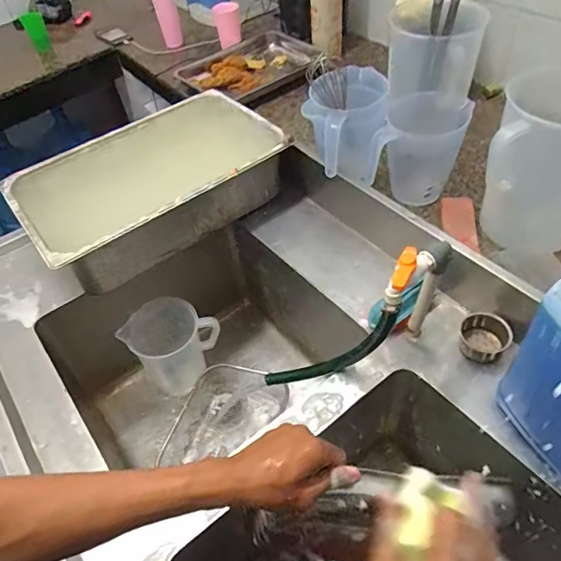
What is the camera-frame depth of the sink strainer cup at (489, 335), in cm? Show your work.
Edges: (459, 338), (513, 338)
Actual span across the view ≈ 8.7 cm
Span in the image = 513 - 459 = 54 px
Focal length ≈ 470 px
Depth = focal length · actual span / span in the image = 470 · 8.7 / 54 = 75.7 cm
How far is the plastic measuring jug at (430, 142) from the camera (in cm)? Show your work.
Edges: (429, 92), (429, 204)
Actual span across the view ≈ 22.4 cm
Span in the image = 204 - 92 = 112 px
Depth = focal length · actual span / span in the image = 470 · 22.4 / 112 = 94.0 cm
